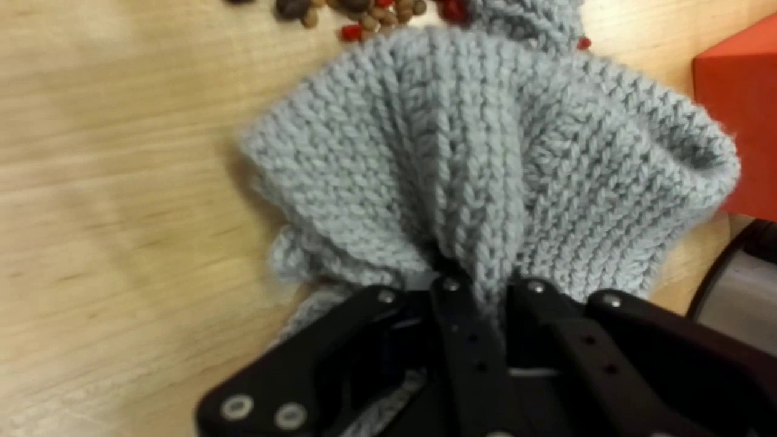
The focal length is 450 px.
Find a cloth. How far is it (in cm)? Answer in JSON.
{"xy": [473, 139], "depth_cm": 12.1}
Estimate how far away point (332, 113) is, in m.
0.126
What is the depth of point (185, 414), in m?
0.153
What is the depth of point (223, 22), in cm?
12.7
